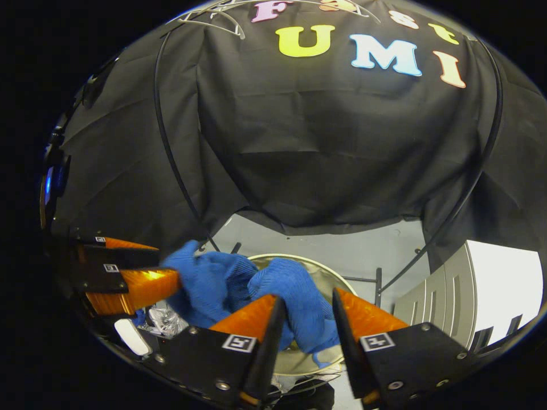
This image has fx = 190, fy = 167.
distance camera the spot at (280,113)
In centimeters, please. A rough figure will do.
Approx. 75 centimeters
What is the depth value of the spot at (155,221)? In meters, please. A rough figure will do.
Approx. 0.89 meters
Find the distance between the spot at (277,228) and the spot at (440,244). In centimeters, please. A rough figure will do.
Approx. 112 centimeters
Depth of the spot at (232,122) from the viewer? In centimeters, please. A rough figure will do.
Approx. 85 centimeters
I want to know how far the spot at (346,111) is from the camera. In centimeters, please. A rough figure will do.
Approx. 65 centimeters
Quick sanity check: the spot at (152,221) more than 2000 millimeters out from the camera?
No
